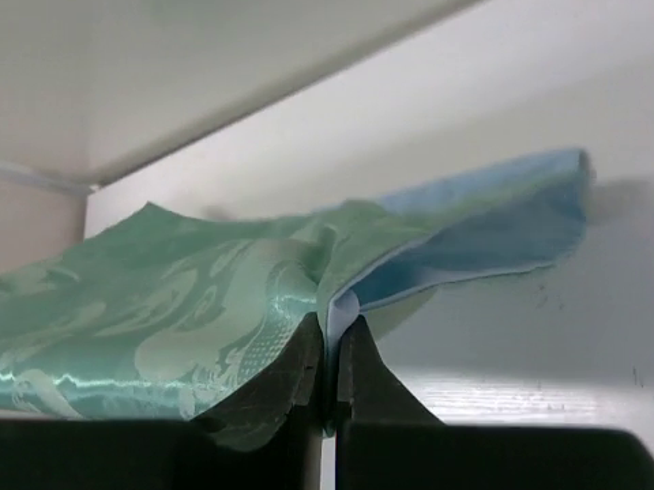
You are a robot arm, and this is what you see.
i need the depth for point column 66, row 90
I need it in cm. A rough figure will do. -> approx. 67 cm
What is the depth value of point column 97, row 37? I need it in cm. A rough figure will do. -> approx. 57 cm
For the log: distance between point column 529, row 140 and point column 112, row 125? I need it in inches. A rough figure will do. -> approx. 22 in
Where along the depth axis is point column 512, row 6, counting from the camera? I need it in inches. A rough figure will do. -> approx. 19 in
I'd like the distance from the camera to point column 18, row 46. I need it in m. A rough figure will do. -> approx. 0.58 m
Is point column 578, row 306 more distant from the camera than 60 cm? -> no
